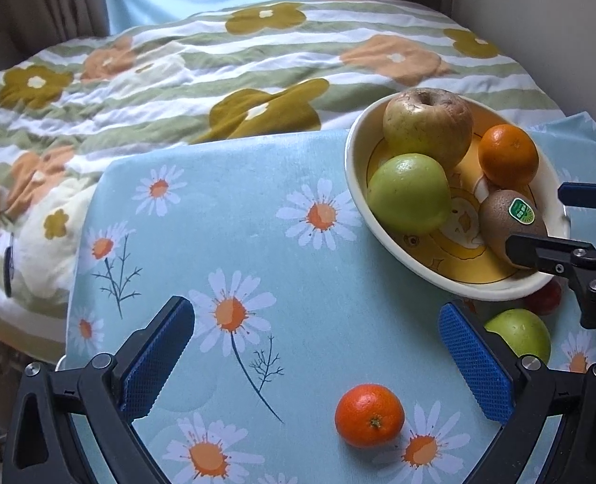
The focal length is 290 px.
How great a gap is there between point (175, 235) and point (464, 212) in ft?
0.747

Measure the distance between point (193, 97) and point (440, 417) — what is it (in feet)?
2.313

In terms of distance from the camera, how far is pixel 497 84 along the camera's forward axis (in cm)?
54.2

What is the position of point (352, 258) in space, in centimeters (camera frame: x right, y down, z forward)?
(3.7, 1.1, 19.9)

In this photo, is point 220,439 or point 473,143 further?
point 473,143

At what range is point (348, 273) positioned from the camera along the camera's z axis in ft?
0.638

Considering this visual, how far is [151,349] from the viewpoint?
7.9 cm

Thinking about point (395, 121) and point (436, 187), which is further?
point (395, 121)

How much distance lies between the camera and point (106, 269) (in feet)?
0.665

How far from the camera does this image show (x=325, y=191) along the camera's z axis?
22.4 cm

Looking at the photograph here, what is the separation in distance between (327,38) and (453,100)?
0.684 m

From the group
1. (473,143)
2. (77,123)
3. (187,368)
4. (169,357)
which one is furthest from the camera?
(77,123)

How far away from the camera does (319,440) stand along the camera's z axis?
0.147 metres

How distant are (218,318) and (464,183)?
0.716 feet

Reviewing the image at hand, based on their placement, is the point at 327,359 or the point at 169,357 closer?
the point at 169,357

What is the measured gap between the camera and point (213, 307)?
7.40 inches

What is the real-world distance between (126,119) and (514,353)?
77.4 cm

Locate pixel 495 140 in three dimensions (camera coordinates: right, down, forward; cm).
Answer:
(15.9, -8.0, 18.4)

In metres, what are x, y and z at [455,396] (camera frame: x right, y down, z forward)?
(0.100, 0.104, 0.150)

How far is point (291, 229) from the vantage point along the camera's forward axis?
0.211m

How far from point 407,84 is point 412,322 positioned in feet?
1.900

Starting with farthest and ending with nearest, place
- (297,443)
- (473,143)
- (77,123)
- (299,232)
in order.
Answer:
1. (77,123)
2. (473,143)
3. (299,232)
4. (297,443)

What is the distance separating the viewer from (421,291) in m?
0.184
